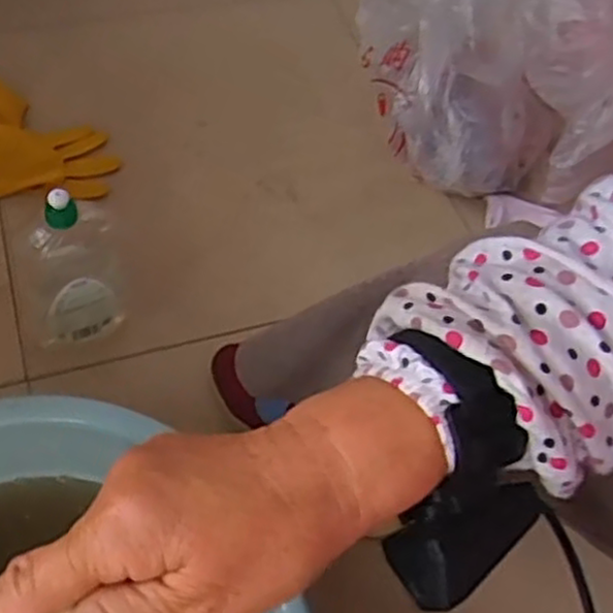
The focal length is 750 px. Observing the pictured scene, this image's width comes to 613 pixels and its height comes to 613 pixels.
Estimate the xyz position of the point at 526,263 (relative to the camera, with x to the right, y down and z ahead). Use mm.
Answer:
(97, -20, 346)

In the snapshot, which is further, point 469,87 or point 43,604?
point 469,87

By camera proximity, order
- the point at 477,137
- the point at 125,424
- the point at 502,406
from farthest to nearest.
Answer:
1. the point at 477,137
2. the point at 125,424
3. the point at 502,406

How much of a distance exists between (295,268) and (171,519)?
74.3 centimetres

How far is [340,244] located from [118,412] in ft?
1.507

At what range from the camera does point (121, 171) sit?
1026 mm

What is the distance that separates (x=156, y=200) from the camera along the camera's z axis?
983mm

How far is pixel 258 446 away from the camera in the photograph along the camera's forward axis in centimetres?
29.7

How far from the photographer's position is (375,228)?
1.050 m

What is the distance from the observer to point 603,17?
41.76 inches

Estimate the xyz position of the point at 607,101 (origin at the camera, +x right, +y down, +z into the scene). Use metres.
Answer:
(0.357, -0.247, 0.918)

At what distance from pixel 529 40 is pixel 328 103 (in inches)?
11.52

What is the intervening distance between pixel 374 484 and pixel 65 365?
63.5cm

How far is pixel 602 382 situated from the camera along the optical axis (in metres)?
0.324

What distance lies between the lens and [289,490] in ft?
0.918

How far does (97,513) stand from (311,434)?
3.38 inches

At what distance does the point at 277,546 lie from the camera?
0.273 m

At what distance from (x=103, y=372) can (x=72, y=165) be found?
0.326m

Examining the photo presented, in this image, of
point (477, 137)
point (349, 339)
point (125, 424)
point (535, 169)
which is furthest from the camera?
point (535, 169)

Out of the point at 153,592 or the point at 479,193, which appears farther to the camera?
the point at 479,193

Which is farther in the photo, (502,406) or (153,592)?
(502,406)

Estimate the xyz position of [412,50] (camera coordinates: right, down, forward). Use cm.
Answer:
(14.9, -36.2, 104.1)

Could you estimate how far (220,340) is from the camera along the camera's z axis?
0.914 m
